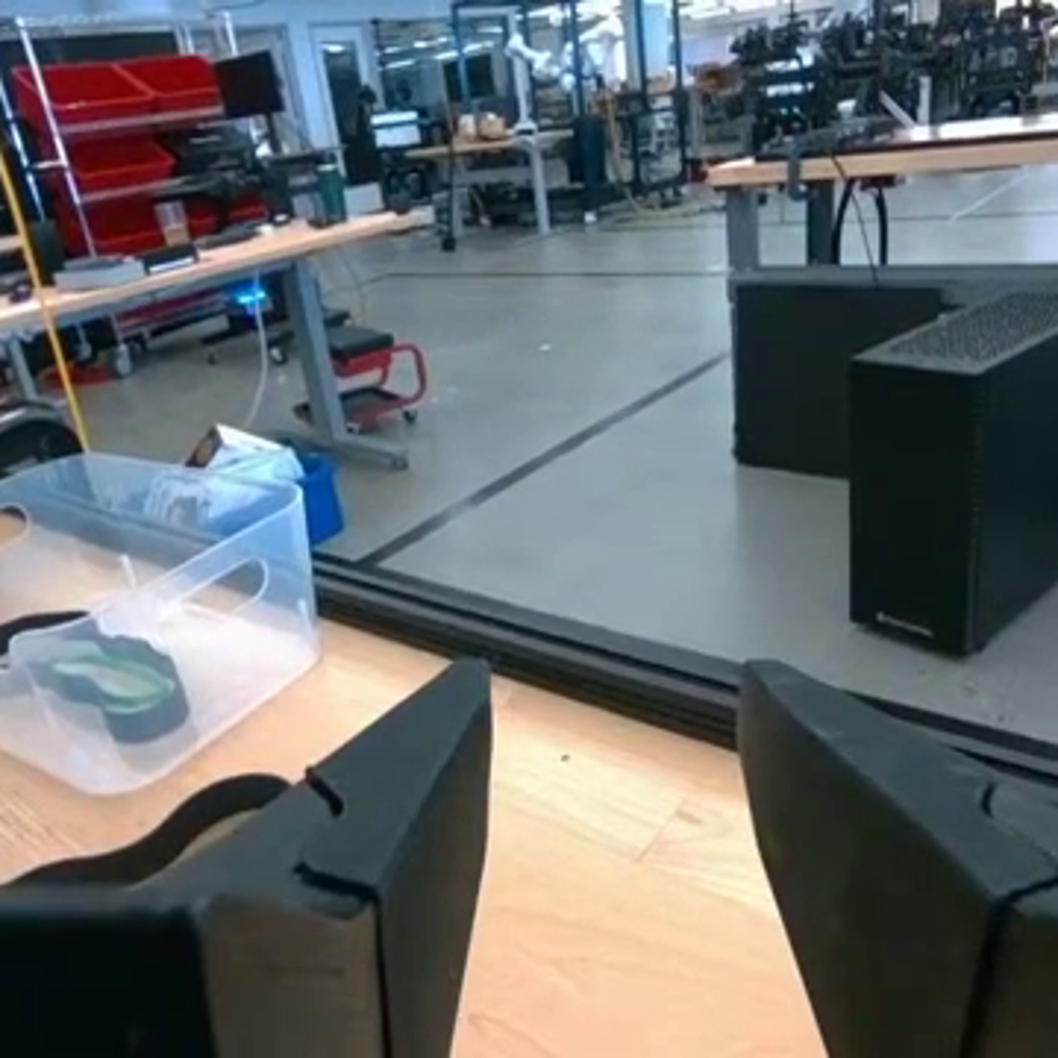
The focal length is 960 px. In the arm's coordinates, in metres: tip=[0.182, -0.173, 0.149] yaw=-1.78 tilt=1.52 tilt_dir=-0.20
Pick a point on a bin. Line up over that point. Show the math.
Bin: pixel (113, 627)
Going straight down, the gripper lands: below the picture
Error right in the picture ~ -0.169 m
Error up in the picture ~ 0.205 m
Picture right, in the arm's axes = (cos(yaw), sin(yaw)) = (cos(-1.78), sin(-1.78)) = (-0.208, -0.978)
Picture up, in the arm's axes = (-sin(yaw), cos(yaw)) = (0.978, -0.208)
Move = error right * picture right + error up * picture up = -0.169 * (-0.208, -0.978) + 0.205 * (0.978, -0.208) = (0.236, 0.123) m
New position = tip + move = (0.182, -0.173) + (0.236, 0.123) = (0.418, -0.050) m
Distance to move = sqrt(0.236**2 + 0.123**2) = 0.266 m
Lined up before the move (within 0.02 m)? 0.266 >= 0.02, so no
